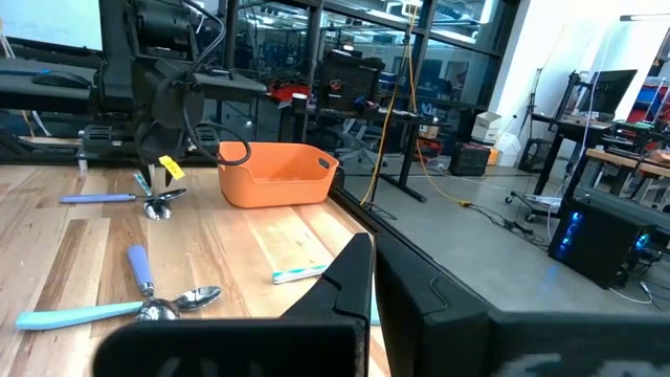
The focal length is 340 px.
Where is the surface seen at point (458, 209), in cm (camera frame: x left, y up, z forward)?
(-113.6, -20.1, 329.5)

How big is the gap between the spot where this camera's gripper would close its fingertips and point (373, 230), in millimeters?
453

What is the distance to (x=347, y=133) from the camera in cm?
411.2

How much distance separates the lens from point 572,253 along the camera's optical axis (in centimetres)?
251.7

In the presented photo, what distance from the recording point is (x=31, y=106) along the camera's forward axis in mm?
865

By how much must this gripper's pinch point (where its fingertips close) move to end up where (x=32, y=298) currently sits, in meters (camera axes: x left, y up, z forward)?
(0.292, -0.082, 0.197)

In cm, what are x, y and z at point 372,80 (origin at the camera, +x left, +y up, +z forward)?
(-23.3, 82.2, 255.1)

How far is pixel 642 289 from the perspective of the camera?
240.0 cm

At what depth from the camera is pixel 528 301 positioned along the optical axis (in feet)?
6.605

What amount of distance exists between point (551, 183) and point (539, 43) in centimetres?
221.2

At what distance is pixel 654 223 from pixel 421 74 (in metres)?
3.280

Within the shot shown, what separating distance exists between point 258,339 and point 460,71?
5493 mm

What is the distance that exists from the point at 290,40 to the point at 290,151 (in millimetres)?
3235

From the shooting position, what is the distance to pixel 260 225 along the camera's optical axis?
51.4 cm

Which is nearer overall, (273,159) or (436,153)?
(273,159)

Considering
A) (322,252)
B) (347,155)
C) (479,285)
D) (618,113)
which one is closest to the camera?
(322,252)

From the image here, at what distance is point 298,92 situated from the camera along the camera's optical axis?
259.2cm

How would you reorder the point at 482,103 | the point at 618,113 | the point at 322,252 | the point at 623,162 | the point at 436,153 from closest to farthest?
the point at 322,252, the point at 623,162, the point at 618,113, the point at 436,153, the point at 482,103

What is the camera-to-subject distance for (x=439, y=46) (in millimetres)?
4689

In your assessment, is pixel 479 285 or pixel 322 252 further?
pixel 479 285

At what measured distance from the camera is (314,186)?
1.993ft

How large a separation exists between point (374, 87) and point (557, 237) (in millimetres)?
1839

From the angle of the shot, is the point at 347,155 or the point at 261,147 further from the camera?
the point at 347,155

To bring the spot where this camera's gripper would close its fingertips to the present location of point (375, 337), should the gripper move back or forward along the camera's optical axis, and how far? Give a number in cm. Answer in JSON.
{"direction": "forward", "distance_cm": 22.7}

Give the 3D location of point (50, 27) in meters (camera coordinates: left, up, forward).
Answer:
(2.143, 1.191, 2.475)

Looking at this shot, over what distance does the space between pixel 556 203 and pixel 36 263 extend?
3790 millimetres

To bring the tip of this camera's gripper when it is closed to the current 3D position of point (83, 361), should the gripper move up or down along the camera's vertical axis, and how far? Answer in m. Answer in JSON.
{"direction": "down", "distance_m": 0.114}
